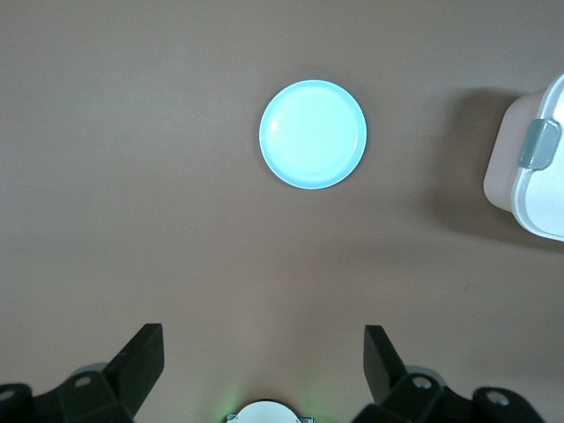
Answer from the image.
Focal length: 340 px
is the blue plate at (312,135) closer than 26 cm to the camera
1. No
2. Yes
1.
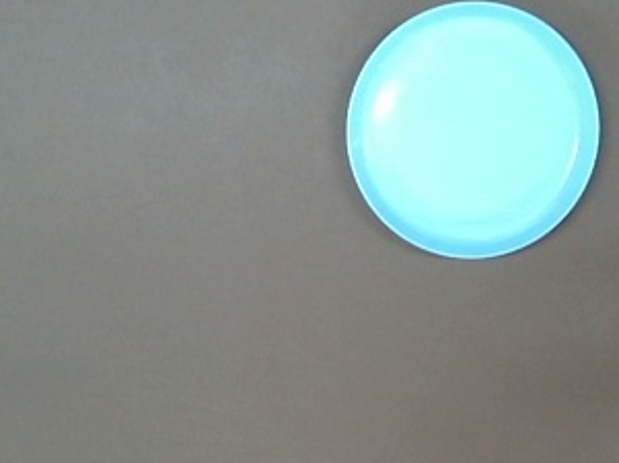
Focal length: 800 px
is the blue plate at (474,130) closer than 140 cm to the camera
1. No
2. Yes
2.
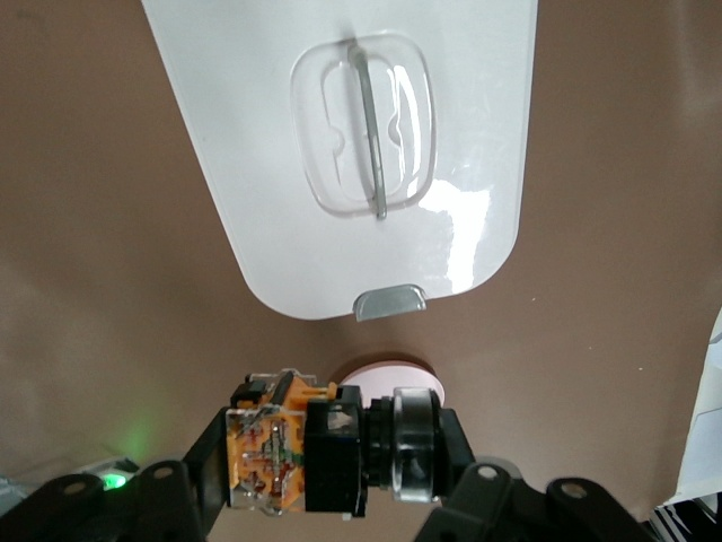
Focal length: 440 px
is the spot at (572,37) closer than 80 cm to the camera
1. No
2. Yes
2.
